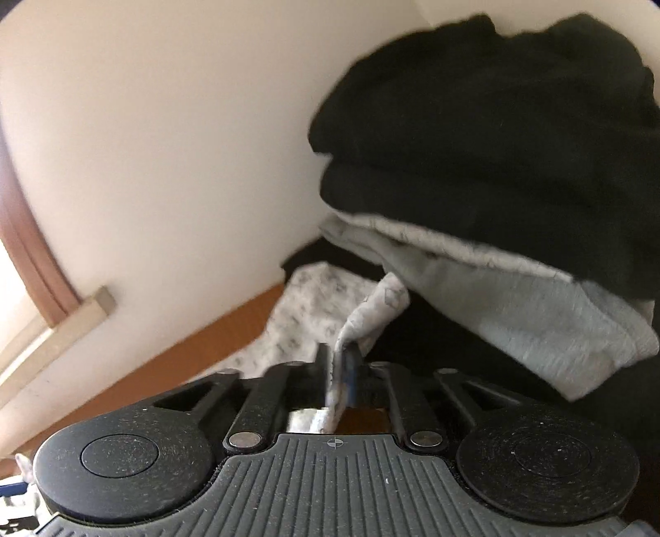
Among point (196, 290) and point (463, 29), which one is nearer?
point (463, 29)

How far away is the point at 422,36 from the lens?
237 millimetres

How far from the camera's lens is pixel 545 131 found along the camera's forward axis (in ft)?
0.299

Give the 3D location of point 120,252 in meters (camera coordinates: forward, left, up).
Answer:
(0.276, 0.226, 0.023)

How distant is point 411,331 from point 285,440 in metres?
0.152

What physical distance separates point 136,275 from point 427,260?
0.291 metres

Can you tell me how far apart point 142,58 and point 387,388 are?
37.0cm

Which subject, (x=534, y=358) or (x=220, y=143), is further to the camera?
(x=220, y=143)

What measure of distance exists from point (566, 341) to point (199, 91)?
369 mm

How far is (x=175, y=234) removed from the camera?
0.300m

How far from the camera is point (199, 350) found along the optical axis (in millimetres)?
314

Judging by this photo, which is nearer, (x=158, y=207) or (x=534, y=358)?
(x=534, y=358)

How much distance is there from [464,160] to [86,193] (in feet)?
1.116

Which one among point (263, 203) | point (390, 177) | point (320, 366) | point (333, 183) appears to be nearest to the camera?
point (320, 366)

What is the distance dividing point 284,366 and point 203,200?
26.4 centimetres

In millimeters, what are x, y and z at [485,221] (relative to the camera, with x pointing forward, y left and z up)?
(139, -77, 26)

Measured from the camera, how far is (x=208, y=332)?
33.2 cm

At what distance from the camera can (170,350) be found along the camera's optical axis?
32.6cm

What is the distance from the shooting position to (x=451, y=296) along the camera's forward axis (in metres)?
0.184

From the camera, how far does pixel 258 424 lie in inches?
2.43

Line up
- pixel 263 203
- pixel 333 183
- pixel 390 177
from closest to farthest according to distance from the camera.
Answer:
1. pixel 390 177
2. pixel 333 183
3. pixel 263 203

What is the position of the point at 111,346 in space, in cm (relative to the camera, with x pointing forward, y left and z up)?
(29.4, 26.0, -8.6)

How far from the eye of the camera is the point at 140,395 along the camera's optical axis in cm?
29.3
